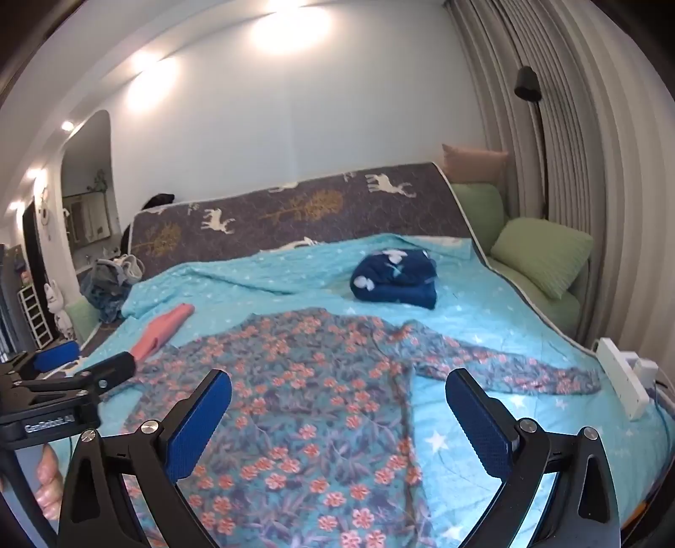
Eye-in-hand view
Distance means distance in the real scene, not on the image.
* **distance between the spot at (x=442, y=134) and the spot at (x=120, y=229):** 2.43 meters
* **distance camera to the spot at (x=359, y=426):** 0.24 meters
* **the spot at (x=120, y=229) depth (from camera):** 1.43 meters
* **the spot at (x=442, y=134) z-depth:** 1.38 meters
